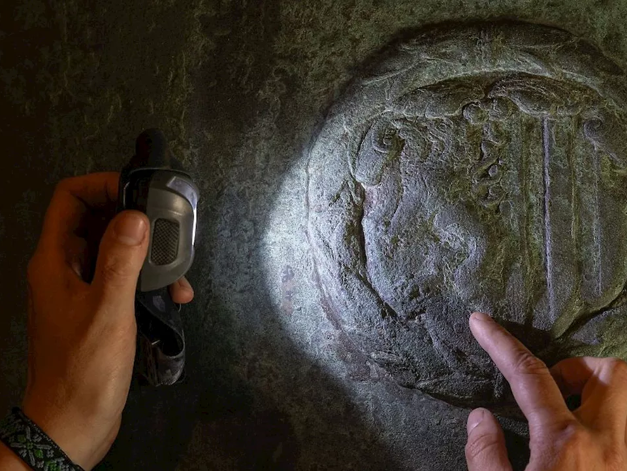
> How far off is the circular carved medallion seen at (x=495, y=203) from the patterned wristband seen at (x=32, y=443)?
The distance is about 13.0 inches.
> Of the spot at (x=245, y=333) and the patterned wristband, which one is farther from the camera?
The spot at (x=245, y=333) is the farther one.
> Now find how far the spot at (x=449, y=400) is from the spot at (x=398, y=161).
Around 6.8 inches.
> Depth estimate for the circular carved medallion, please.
I'd say 21.4 inches.
